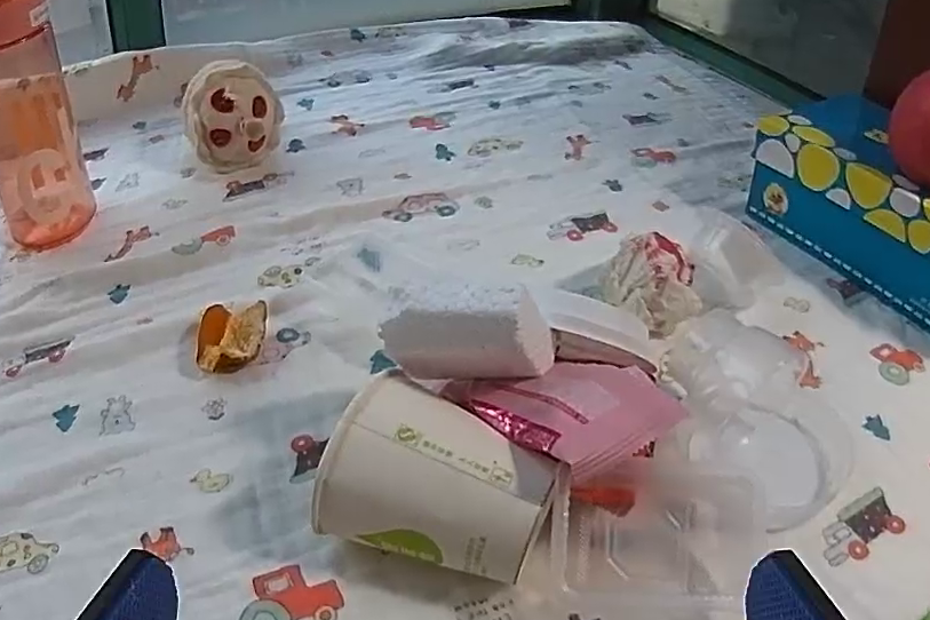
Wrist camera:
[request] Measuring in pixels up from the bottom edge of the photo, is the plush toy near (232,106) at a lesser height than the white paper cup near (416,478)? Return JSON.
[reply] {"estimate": "no"}
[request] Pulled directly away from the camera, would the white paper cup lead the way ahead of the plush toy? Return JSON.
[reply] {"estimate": "no"}
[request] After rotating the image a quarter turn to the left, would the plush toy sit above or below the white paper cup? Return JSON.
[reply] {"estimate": "below"}
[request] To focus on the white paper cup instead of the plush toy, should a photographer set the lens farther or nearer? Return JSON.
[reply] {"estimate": "nearer"}
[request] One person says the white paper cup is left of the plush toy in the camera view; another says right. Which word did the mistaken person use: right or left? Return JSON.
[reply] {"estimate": "left"}
